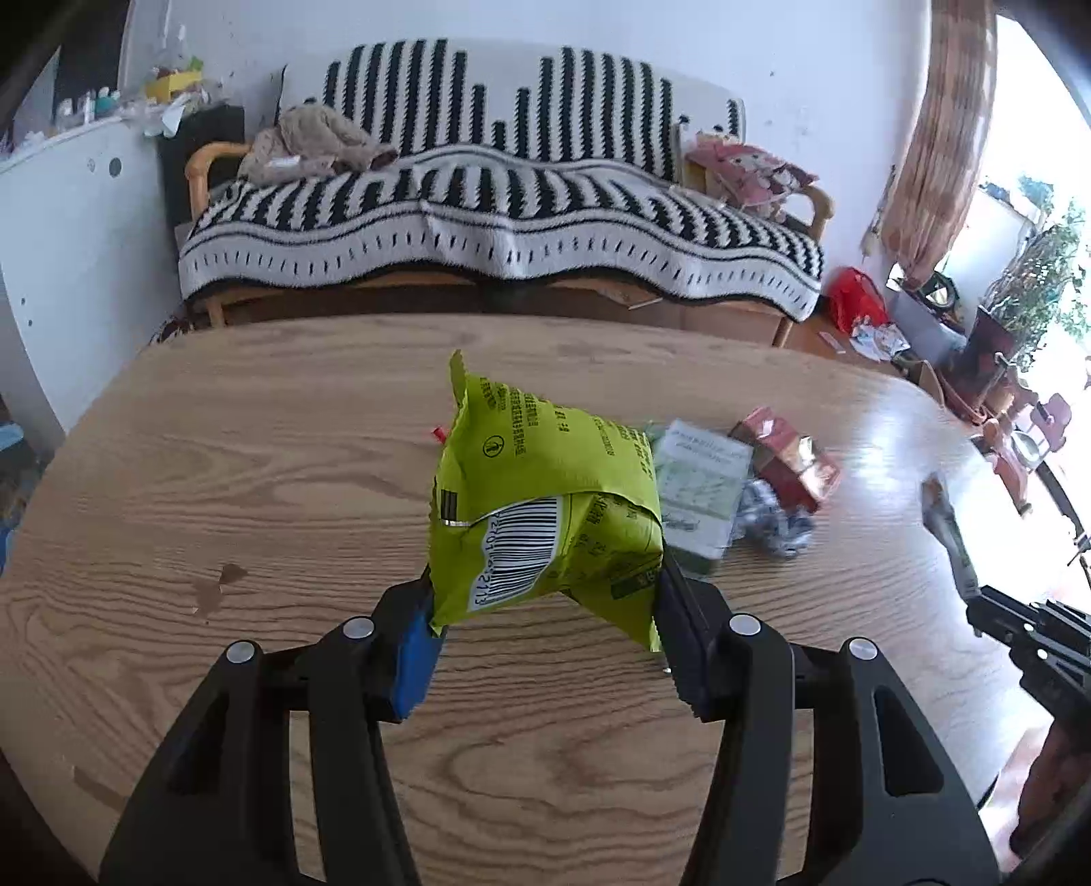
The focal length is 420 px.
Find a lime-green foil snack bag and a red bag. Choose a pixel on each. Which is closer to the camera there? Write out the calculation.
Lime-green foil snack bag: pixel (543, 496), depth ~ 8.9 cm
Red bag: pixel (854, 296), depth ~ 173.1 cm
Compare the depths: 8.9 < 173.1
Answer: lime-green foil snack bag
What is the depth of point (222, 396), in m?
0.279
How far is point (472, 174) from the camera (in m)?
0.819
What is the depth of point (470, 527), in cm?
8.8
